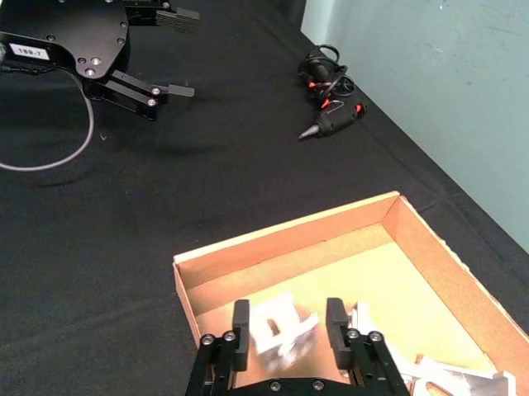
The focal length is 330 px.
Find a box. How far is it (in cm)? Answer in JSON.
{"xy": [369, 251], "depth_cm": 28.8}
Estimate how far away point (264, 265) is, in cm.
26.0
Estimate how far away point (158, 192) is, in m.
0.289
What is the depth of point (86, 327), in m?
0.207
